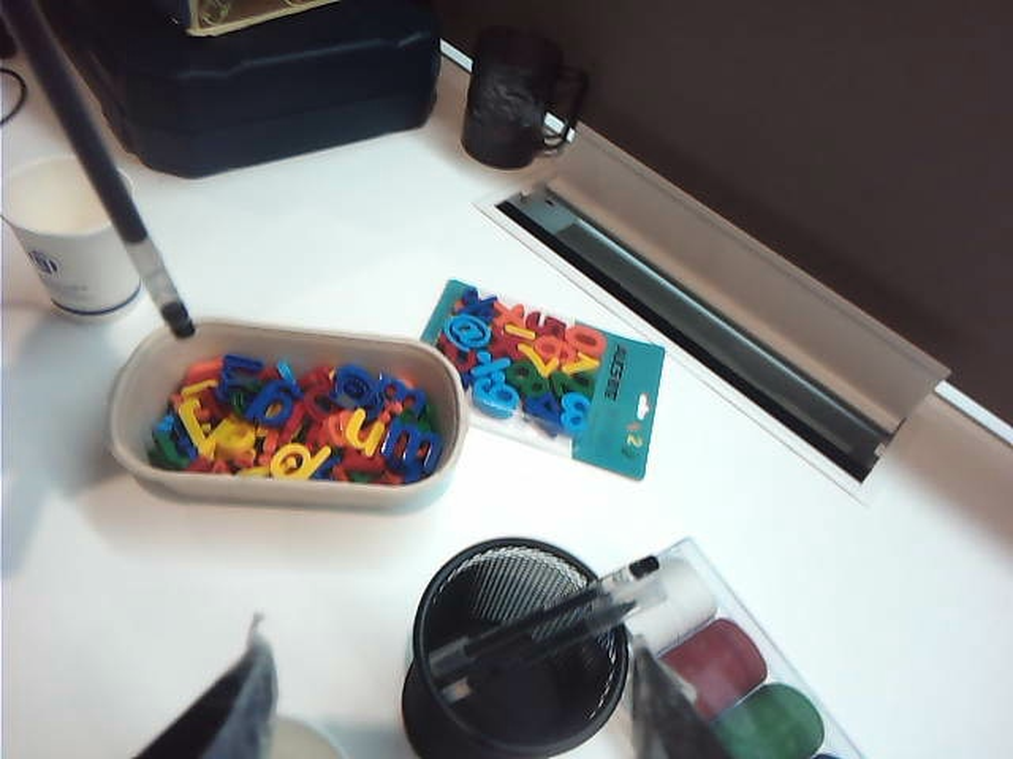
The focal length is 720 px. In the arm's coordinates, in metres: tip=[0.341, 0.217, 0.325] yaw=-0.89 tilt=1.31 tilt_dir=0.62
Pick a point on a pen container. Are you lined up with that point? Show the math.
Pen container: at (515, 649)
Spot straight below the gripper: below the image
Gap right in the image: about 0.055 m
Gap up in the image: about 0.097 m
Image right, in the arm's axes = (cos(yaw), sin(yaw)) = (cos(-0.89), sin(-0.89)) = (0.629, -0.777)
Image up, in the arm's axes = (-sin(yaw), cos(yaw)) = (0.777, 0.629)
Move = gap right * image right + gap up * image up = 0.055 * (0.629, -0.777) + 0.097 * (0.777, 0.629) = (0.110, 0.018) m
Target = tip + move = (0.341, 0.217) + (0.110, 0.018) = (0.451, 0.235) m
Length of the move = sqrt(0.110^2 + 0.018^2) = 0.111 m
Lined up (within 0.02 m)? 0.111 >= 0.02, so no
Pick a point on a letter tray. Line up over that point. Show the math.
Letter tray: at (135, 418)
Spot straight below the gripper: below the image
Gap right in the image: about -0.154 m
Gap up in the image: about 0.212 m
Image right, in the arm's axes = (cos(yaw), sin(yaw)) = (cos(-0.89), sin(-0.89)) = (0.629, -0.777)
Image up, in the arm's axes = (-sin(yaw), cos(yaw)) = (0.777, 0.629)
Move = gap right * image right + gap up * image up = -0.154 * (0.629, -0.777) + 0.212 * (0.777, 0.629) = (0.068, 0.253) m
Target = tip + move = (0.341, 0.217) + (0.068, 0.253) = (0.409, 0.470) m
Length of the move = sqrt(0.068^2 + 0.253^2) = 0.262 m
Lined up already (within 0.02 m)? 0.262 >= 0.02, so no
